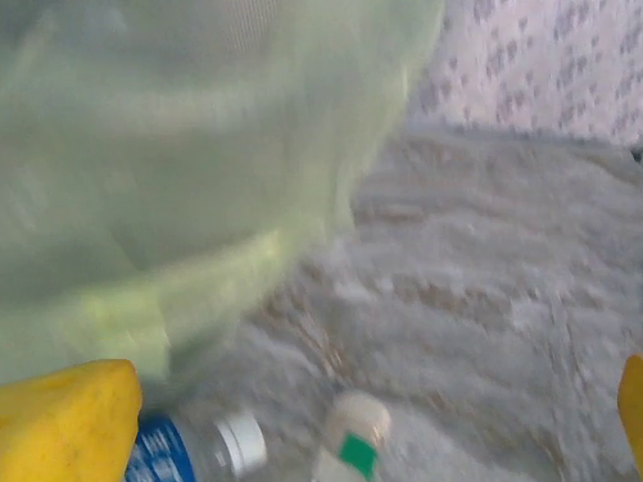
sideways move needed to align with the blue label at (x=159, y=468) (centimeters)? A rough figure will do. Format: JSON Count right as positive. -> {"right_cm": -10}
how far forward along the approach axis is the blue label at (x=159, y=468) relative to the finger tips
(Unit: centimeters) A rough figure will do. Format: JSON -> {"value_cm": 9}
